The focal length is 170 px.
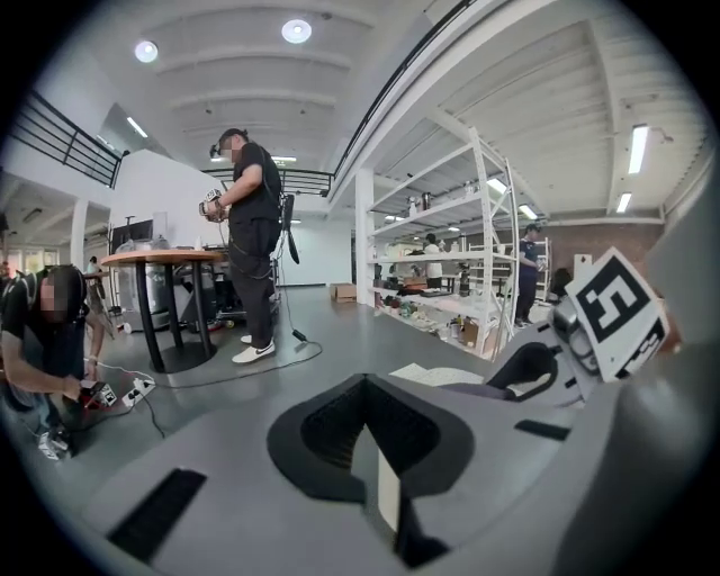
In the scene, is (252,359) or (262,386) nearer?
(262,386)

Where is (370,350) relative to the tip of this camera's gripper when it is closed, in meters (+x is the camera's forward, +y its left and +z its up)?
(1.113, -0.062, -0.408)

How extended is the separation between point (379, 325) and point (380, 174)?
3016mm

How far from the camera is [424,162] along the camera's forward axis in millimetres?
2558

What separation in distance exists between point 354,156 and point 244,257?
2.739 metres

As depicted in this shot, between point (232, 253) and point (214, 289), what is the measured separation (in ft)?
2.860

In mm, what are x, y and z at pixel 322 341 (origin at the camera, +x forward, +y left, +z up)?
(1382, 329, -447)

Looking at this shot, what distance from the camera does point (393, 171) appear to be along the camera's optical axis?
2.945 m

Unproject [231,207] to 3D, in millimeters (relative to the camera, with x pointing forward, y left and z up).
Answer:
(846, 810, 508)

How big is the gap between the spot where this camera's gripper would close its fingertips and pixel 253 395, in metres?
0.918

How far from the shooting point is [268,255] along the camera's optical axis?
1.003 meters

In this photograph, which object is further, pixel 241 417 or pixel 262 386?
pixel 262 386

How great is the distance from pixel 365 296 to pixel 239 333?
1837 millimetres

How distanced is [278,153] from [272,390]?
7692 millimetres

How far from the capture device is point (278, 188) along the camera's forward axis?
3.173 feet

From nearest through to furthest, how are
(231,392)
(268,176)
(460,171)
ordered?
1. (231,392)
2. (268,176)
3. (460,171)

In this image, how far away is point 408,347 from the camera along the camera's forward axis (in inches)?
49.18

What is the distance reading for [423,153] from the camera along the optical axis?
7.517 feet

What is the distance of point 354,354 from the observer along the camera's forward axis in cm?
115.6

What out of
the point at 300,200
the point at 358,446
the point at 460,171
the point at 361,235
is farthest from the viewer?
the point at 300,200

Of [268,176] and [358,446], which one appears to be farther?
[268,176]

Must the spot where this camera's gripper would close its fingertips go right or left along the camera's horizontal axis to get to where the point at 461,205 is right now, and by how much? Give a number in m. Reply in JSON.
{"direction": "right", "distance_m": 0.776}

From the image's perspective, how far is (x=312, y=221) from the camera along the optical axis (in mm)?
5289

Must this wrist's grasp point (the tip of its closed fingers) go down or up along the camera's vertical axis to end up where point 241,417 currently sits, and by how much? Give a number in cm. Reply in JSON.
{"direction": "down", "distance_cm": 49.8}

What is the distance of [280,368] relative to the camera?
94.8 cm

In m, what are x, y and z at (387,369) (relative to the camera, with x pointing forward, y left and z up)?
(0.966, -0.159, -0.491)

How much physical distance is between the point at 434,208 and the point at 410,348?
119.9 centimetres
